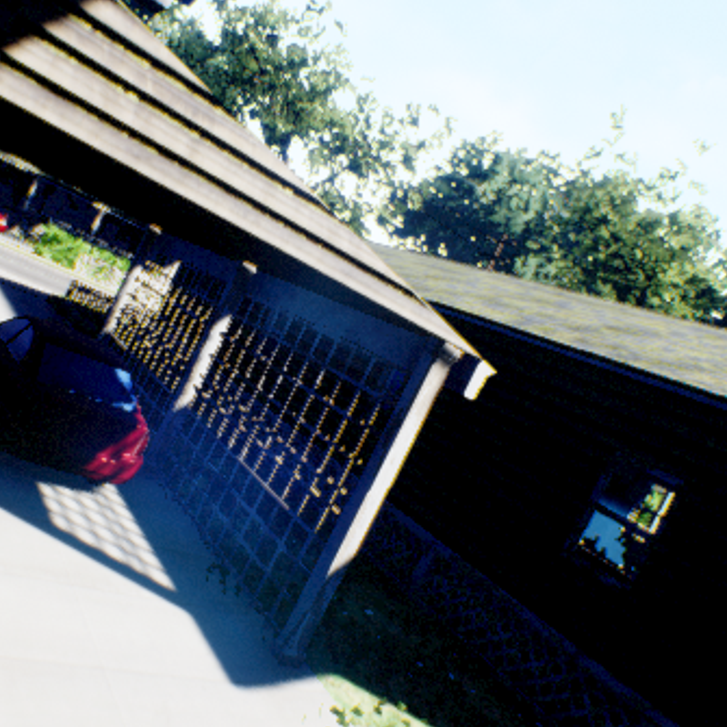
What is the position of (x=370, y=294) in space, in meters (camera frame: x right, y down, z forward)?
(0.02, -0.60, 6.13)

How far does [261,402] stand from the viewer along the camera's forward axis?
16448 millimetres

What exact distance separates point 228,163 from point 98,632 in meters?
4.17

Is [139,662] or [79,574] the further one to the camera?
[79,574]

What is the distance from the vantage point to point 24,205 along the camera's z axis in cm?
4716

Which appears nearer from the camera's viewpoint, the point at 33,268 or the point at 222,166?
the point at 222,166

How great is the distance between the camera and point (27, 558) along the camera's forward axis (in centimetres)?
641

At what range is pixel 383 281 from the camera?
243 inches

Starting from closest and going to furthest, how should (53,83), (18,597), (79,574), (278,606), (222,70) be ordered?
(53,83), (18,597), (79,574), (278,606), (222,70)

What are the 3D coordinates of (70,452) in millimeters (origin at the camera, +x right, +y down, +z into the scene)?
(-3648, 1100, 8171)

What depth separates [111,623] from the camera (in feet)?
20.0

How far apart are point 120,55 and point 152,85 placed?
0.90 ft

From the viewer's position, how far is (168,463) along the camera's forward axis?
11873 millimetres

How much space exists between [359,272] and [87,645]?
12.9ft

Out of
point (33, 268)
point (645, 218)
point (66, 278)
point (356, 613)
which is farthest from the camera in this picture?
point (645, 218)

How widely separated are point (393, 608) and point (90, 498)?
482 centimetres

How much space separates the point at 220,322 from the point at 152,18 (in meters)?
73.7

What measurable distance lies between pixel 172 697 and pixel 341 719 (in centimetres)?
178

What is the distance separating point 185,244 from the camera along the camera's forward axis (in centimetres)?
1381

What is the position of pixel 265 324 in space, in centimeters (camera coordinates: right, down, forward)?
(-258, -98, 1752)

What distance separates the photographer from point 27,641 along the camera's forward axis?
5.23 meters

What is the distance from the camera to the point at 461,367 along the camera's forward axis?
23.9 ft
